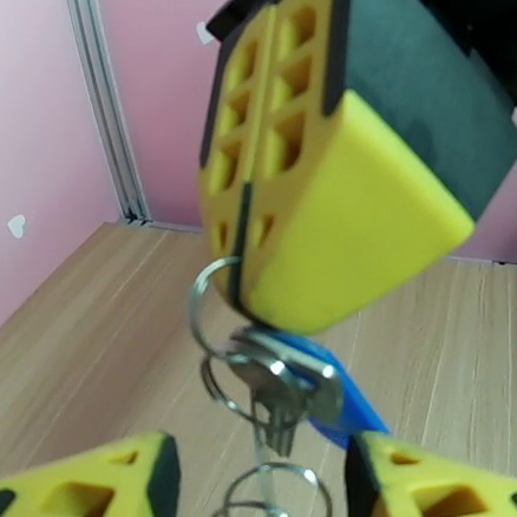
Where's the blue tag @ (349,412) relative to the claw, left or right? Right.
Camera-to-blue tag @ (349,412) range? ~88 mm.
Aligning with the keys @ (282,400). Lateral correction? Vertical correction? Right 2 mm; up 14 mm.
